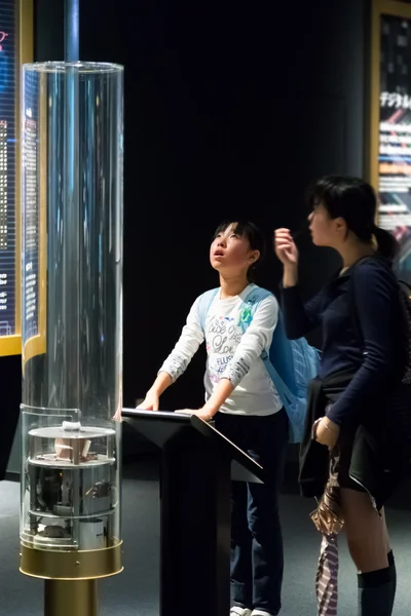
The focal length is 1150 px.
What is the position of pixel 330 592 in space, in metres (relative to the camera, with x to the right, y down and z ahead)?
(0.34, 0.78, 3.16)

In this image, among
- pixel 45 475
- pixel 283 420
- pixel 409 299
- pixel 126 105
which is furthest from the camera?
pixel 126 105

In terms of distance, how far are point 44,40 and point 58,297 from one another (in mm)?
3702

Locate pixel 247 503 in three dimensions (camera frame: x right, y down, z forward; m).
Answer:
(0.13, 0.63, 3.73)

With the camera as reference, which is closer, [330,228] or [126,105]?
[330,228]

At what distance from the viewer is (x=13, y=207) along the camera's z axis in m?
5.73

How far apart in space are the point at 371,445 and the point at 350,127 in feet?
12.7

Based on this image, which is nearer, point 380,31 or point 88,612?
point 88,612

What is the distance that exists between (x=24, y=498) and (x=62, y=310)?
16.0 inches

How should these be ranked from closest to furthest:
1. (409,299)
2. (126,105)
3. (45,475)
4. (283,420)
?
(45,475) < (409,299) < (283,420) < (126,105)

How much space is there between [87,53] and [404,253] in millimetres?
2240

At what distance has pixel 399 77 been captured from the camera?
6766 mm

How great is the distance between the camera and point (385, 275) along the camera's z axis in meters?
2.98

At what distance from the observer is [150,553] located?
4.62 meters

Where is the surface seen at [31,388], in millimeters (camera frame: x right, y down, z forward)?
(-364, 169, 2402)

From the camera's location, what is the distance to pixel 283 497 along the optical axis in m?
5.77

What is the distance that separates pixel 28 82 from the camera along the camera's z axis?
2387mm

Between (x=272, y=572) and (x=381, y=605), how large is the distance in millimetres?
546

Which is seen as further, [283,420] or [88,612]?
[283,420]

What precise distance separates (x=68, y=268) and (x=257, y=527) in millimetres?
1486

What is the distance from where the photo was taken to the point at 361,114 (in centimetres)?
660

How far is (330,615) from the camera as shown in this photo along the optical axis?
319cm

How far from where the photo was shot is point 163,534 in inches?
103
